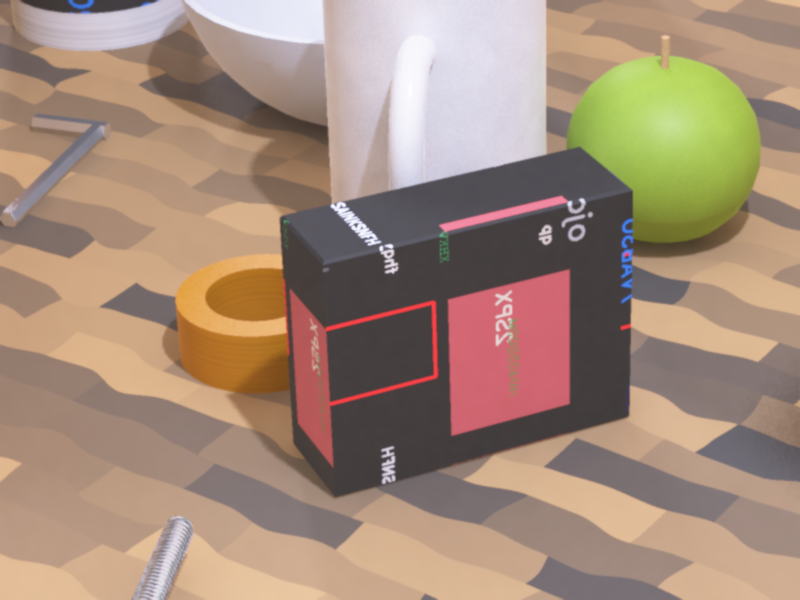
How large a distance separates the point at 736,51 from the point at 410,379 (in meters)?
0.304

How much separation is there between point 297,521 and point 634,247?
0.179m

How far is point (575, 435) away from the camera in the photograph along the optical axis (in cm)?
69.5

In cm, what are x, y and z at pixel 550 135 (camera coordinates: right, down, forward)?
(5.2, -5.7, 86.3)

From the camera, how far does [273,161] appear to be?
2.794ft

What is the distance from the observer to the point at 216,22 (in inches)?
32.88

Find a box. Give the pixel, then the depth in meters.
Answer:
(457,317), 0.661 meters

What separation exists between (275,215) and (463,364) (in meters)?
0.165

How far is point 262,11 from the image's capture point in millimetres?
915

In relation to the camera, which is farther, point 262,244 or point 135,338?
point 262,244

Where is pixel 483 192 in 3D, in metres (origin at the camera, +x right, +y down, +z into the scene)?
(0.022, -0.029, 0.667)

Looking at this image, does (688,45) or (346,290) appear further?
(688,45)

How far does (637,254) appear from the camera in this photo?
0.786 metres

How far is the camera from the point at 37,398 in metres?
0.721

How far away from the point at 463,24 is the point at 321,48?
0.367 ft

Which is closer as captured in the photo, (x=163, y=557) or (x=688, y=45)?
(x=163, y=557)

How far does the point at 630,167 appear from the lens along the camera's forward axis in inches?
29.92

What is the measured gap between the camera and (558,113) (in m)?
0.878
